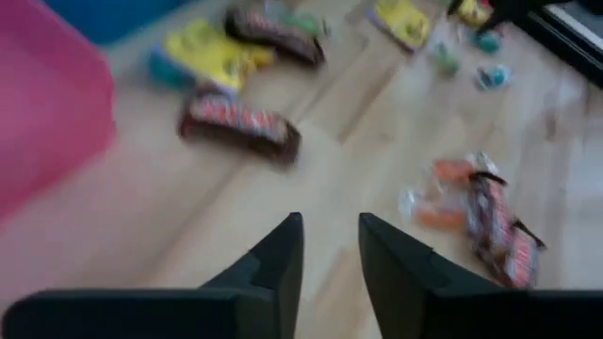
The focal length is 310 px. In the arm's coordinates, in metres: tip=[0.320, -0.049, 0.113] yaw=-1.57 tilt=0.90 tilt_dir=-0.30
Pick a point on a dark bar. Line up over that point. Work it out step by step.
Dark bar: pixel (240, 124)
Where the gripper would land: (258, 277)
Error right in the image ≈ -0.027 m
Error up in the image ≈ 0.101 m
Image right, in the arm's axes = (cos(yaw), sin(yaw)) = (cos(-1.57), sin(-1.57)) = (0.001, -1.000)
Image up, in the arm's axes = (-sin(yaw), cos(yaw)) = (1.000, 0.001)
Move = error right * image right + error up * image up = -0.027 * (0.001, -1.000) + 0.101 * (1.000, 0.001) = (0.101, 0.027) m
Goal = tip + move = (0.320, -0.049) + (0.101, 0.027) = (0.421, -0.022) m
Distance to move = sqrt(0.101^2 + 0.027^2) = 0.105 m
Lined up before the move (within 0.02 m)? 0.105 >= 0.02, so no
